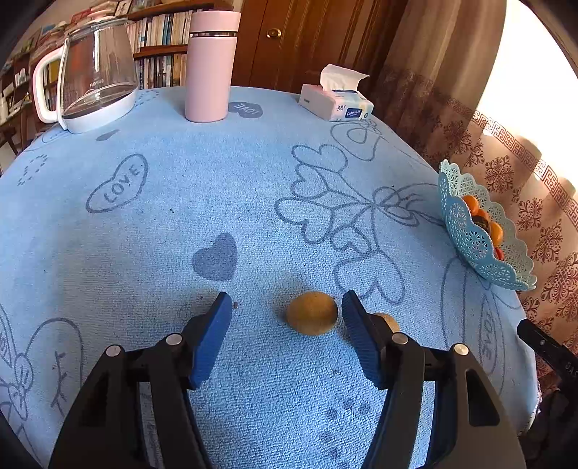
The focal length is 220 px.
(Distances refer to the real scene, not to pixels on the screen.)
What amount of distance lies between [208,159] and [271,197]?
0.080 m

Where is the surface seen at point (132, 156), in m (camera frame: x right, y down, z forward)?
(-0.161, -0.085, 0.180)

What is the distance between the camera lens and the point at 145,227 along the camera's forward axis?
13.8cm

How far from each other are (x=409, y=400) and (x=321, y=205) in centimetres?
16.8

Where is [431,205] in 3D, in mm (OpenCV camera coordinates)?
(194, -44, 250)

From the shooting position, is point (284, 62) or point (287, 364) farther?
point (284, 62)

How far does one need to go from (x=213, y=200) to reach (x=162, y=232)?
4.9 cm

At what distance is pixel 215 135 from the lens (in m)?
0.234

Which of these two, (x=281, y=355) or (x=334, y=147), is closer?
(x=281, y=355)

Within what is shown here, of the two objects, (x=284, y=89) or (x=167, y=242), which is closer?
(x=167, y=242)

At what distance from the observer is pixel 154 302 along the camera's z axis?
108 mm

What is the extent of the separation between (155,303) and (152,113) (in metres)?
0.295

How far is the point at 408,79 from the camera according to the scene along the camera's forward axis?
63.4 centimetres

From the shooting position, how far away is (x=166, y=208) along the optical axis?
6.01 inches

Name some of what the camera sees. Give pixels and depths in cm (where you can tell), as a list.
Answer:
- tissue pack (336, 99): 31.5 cm
- brown kiwi (311, 313): 10.9 cm
- glass kettle (90, 76)
- pink thermos (210, 65): 19.8 cm

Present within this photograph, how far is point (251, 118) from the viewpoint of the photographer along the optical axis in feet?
0.931

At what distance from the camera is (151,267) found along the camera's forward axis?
0.397 ft

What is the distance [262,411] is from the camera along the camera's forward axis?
86mm
